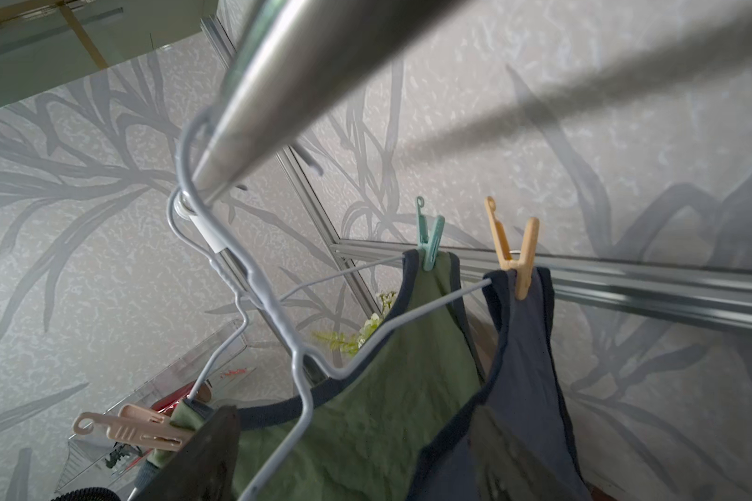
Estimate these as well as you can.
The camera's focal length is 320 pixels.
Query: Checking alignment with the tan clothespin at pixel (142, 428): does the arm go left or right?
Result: Left!
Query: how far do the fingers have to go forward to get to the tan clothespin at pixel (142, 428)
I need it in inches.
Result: About 3.1 in.
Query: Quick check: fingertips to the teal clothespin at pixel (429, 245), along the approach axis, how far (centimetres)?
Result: 23.9 cm more.
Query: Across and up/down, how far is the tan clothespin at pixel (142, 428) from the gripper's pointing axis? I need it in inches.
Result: Shift 5.8 in left and 4.8 in down.
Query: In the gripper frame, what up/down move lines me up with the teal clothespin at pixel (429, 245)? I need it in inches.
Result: Move 2.7 in down.
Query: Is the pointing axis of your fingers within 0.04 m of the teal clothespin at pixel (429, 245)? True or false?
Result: False
